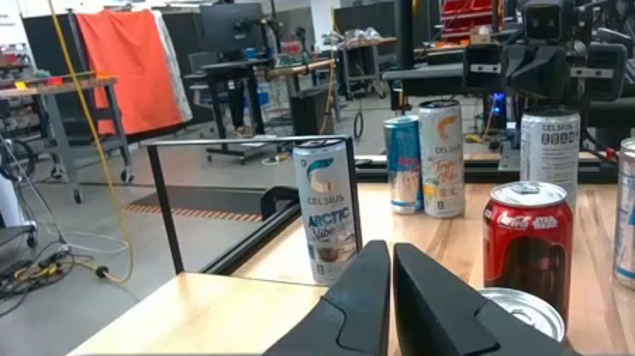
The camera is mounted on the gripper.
Say whether the arm needs to shift left or right to align with the red cola can. Reply in plain English.
To grasp the red cola can, the jaws have to slide right.
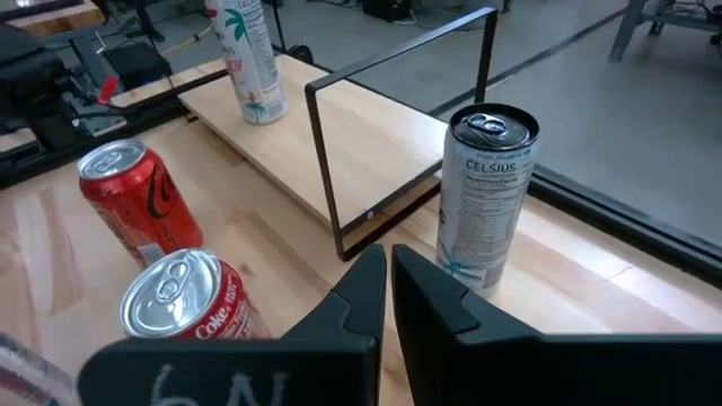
Say whether the arm needs to shift left or right to align with the red cola can at pixel (186, 302). Reply in plain English.
To grasp the red cola can at pixel (186, 302), the jaws have to slide left.
